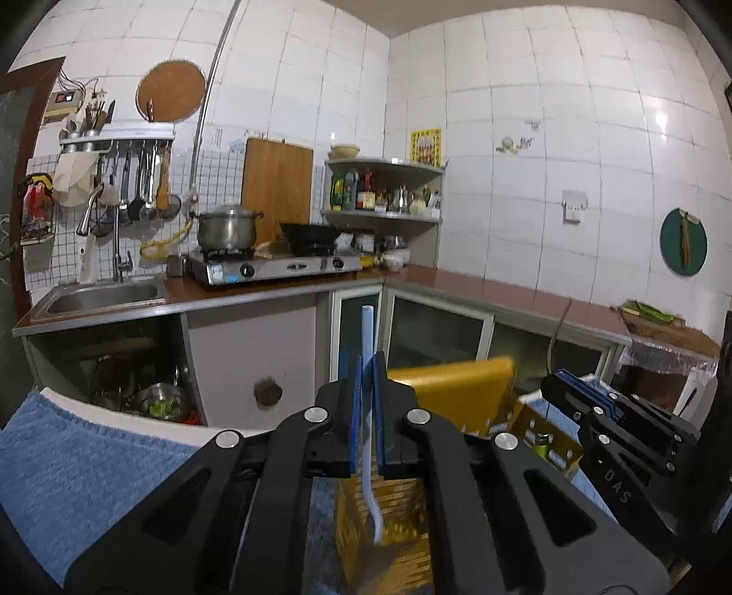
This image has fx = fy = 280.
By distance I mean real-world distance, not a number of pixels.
How long would a straight line from the spot at (439,351) to the spot at (454,195) be? Use a full sentence.
The straight-line distance between the spot at (439,351) and the spot at (454,195) is 0.98 m.
How long would a straight line from the spot at (399,225) to the spot at (463,151) be? Use a full sentence.
The straight-line distance between the spot at (399,225) and the spot at (463,151) is 0.67 m.
How long would a straight line from the spot at (288,354) to the spot at (185,337) be? Use a full sentence.
The straight-line distance between the spot at (288,354) and the spot at (185,337) is 0.46 m.
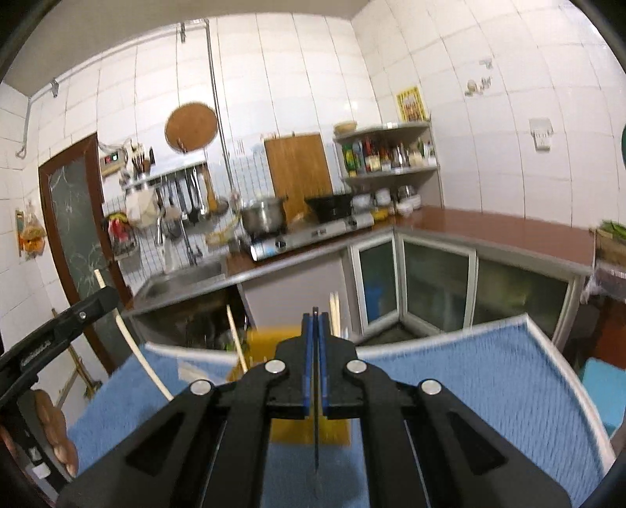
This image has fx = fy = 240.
How long would a straight line from the spot at (291,125) to the spot at (327,75) be? Use a full sentence.
The straight-line distance between the spot at (291,125) and the spot at (327,75) is 0.60 m.
How long would a straight line from the spot at (333,107) to the spot at (398,291) be? Use a full sentence.
The straight-line distance between the spot at (333,107) and the spot at (398,291) is 1.46 m.
How long would a straight line from the spot at (288,164) to the spot at (148,229) be? Use a full sentence.
The straight-line distance between the spot at (288,164) and the spot at (148,229) is 1.05 m.
